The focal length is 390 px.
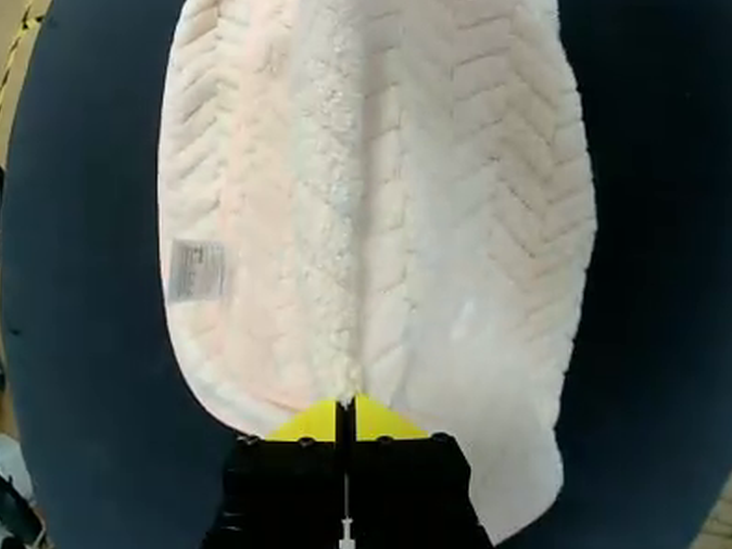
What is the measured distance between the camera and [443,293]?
0.153 metres

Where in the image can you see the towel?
[380,160]

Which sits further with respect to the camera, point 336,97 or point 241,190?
point 241,190

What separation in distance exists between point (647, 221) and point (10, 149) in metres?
0.463

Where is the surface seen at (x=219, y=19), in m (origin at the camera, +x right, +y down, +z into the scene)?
(-0.075, -0.133, 0.163)

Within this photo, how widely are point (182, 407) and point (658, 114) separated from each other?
346mm

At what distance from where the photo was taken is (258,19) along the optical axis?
0.157m

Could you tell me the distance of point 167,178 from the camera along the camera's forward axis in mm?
168

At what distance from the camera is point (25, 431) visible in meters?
0.235

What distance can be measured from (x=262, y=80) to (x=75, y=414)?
0.894ft

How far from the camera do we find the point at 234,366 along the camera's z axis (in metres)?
0.177

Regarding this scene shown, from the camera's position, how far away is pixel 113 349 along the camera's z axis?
0.713 ft

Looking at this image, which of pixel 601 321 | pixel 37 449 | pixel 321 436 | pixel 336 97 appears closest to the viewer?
pixel 321 436

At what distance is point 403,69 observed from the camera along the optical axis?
143mm

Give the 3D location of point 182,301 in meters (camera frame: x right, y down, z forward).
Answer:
(-0.086, 0.014, 0.172)

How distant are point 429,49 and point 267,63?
7.3 cm

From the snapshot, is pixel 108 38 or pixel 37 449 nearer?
pixel 108 38

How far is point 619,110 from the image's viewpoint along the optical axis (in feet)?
0.583
